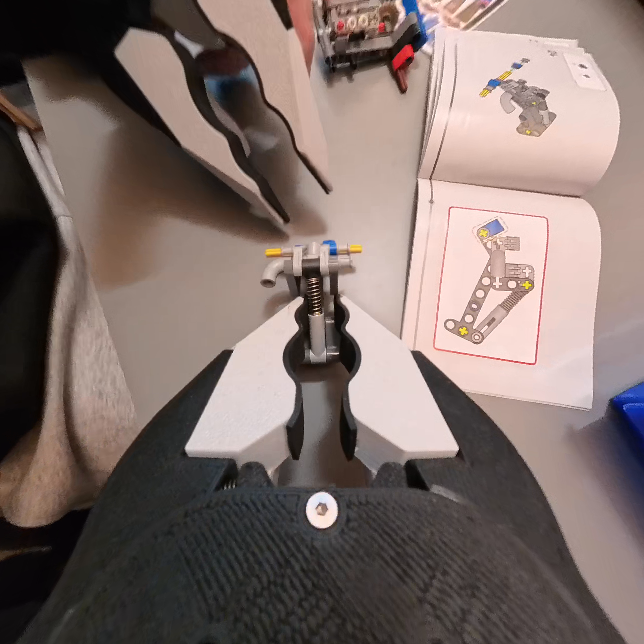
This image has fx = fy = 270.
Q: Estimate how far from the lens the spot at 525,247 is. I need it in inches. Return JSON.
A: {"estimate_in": 6.2}
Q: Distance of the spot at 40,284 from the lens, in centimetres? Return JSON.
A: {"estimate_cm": 19.9}
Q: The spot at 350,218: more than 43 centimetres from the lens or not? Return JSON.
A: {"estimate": false}
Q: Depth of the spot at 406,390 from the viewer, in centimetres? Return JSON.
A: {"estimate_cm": 7.9}
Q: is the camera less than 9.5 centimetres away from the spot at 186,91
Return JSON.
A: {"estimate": false}
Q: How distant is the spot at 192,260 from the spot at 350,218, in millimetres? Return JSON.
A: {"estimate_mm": 106}
